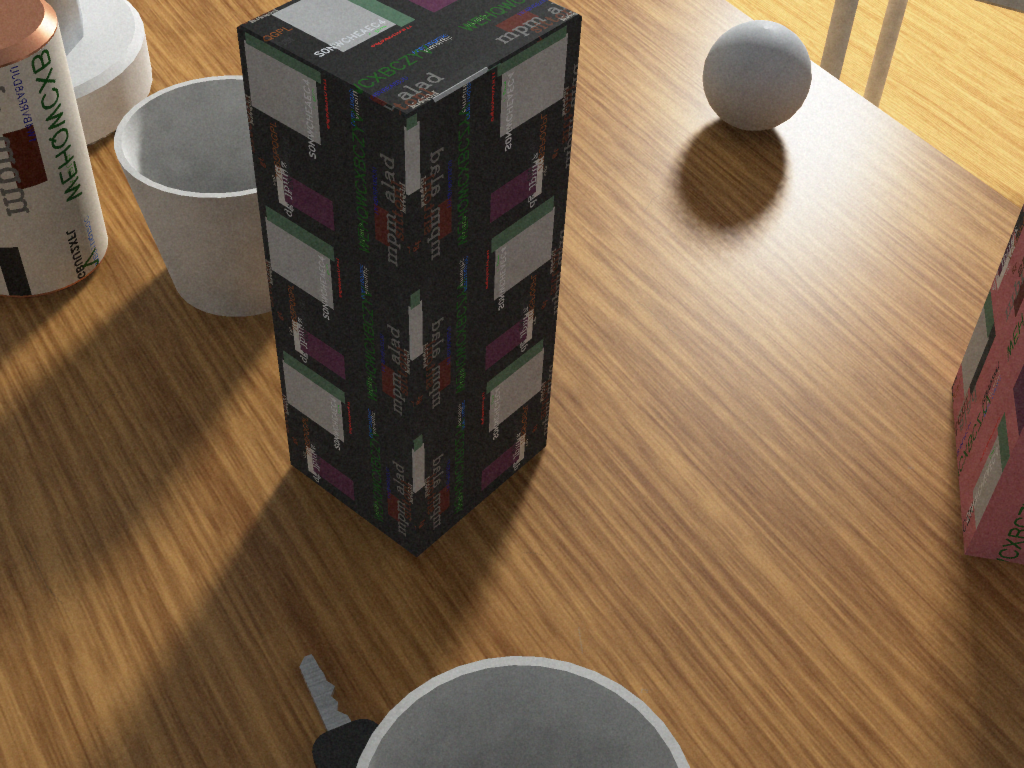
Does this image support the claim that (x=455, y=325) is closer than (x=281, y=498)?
Yes

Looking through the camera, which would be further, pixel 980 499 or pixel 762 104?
pixel 762 104

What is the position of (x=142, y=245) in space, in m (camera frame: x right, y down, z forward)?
(-0.174, -0.065, 0.612)

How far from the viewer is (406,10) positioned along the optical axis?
0.391 meters

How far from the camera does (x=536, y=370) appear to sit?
1.603 feet

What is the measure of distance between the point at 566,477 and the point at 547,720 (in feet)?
0.518

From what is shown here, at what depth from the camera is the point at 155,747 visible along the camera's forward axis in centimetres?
42.9

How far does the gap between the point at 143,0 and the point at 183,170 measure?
0.774ft

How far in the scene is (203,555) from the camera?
48.5 cm

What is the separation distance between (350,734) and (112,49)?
0.402 metres

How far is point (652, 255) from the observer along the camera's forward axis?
621 mm

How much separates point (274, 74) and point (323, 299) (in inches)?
3.18

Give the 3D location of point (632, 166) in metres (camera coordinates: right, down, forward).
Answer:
(0.062, -0.112, 0.672)

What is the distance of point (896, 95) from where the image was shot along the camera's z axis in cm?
216.0

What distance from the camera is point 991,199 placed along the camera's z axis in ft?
2.177

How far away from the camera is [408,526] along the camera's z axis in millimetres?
478

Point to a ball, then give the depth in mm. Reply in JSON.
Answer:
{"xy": [757, 75], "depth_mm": 658}

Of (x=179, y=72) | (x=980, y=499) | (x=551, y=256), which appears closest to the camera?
(x=551, y=256)
